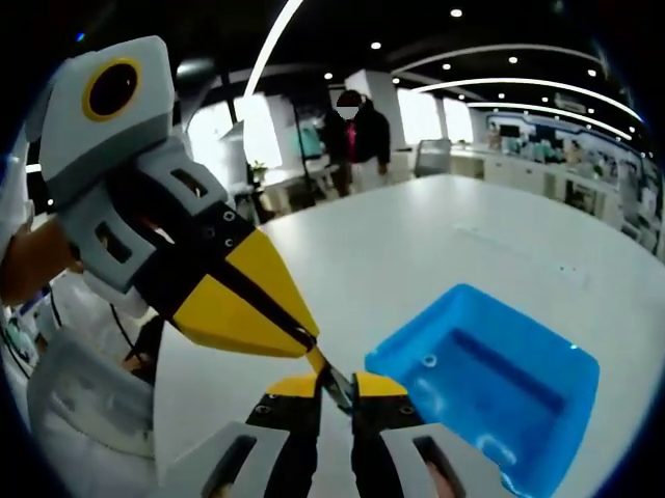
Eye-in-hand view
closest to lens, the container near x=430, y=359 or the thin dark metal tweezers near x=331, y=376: The thin dark metal tweezers.
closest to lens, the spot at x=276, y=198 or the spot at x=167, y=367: The spot at x=167, y=367.
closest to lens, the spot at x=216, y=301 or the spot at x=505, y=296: The spot at x=216, y=301.
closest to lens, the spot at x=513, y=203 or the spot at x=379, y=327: The spot at x=379, y=327.
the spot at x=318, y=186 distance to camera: 214 centimeters.
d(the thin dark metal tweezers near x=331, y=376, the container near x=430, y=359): 14 centimeters.
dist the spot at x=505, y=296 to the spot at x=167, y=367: 47 centimeters.
